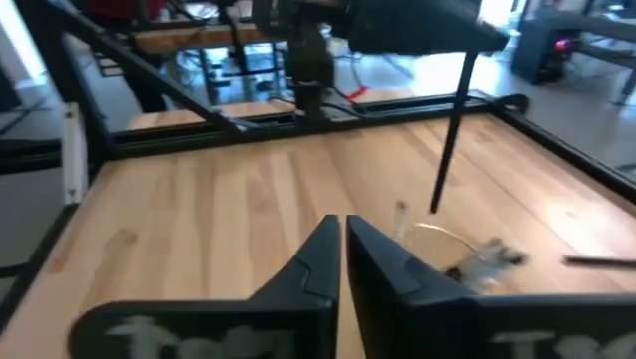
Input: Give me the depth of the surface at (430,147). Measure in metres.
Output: Around 0.547 meters
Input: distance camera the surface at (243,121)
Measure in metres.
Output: Around 0.574 meters
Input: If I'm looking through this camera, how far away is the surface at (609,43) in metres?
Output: Around 2.794 meters
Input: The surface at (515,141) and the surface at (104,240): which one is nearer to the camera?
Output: The surface at (104,240)
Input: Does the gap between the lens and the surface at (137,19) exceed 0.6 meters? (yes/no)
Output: Yes
